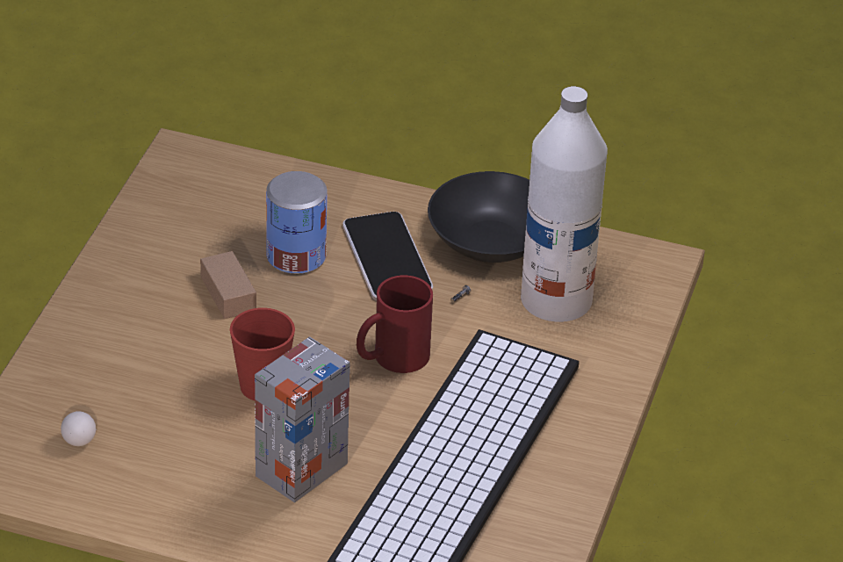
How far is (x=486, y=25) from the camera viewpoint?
5371 mm

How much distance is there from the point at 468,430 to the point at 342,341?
22.5 centimetres

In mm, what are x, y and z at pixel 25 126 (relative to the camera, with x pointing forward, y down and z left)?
(5074, -285, 728)

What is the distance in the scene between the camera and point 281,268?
339.4 centimetres

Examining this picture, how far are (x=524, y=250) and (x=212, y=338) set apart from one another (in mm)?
390

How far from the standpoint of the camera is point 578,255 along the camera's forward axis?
3287 mm

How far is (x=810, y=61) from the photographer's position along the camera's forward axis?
17.437ft

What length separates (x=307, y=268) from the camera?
339.3 centimetres

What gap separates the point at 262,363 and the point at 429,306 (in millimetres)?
210

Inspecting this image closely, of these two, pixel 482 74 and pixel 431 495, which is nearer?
pixel 431 495

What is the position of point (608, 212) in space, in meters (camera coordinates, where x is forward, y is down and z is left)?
(4.940, -0.122, -0.336)

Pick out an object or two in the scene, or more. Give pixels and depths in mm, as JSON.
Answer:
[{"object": "phone", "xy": [384, 248], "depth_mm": 3431}, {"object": "box", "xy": [301, 419], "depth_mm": 3024}]

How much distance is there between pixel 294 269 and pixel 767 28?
222.3 centimetres

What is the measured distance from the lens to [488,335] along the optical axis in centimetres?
330.1

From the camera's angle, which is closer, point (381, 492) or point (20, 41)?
point (381, 492)

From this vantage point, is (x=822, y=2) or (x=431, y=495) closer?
(x=431, y=495)

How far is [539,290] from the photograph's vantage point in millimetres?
3327

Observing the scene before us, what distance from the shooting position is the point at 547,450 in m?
3.178
